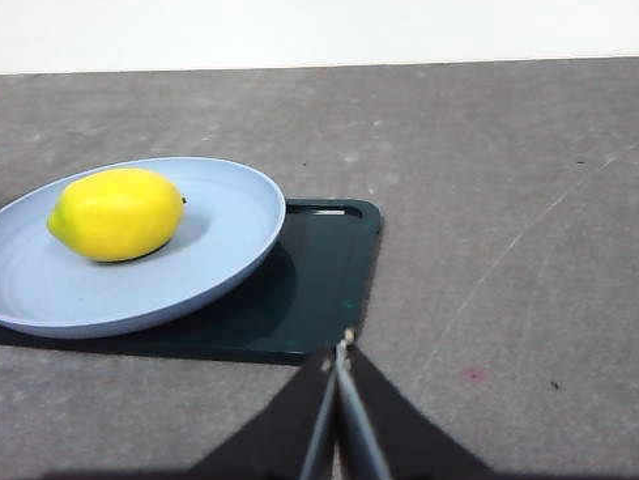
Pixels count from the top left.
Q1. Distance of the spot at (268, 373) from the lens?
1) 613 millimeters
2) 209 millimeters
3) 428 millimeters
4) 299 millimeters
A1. 4)

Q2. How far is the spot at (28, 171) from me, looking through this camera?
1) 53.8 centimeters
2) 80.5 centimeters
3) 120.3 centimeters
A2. 1)

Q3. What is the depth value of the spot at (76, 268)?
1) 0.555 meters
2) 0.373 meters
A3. 2)

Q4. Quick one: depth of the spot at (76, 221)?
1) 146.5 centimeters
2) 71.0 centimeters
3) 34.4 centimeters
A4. 3)

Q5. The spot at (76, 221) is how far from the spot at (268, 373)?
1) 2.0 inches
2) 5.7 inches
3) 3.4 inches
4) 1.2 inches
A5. 2)

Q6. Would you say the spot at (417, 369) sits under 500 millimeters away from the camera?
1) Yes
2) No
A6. 1)

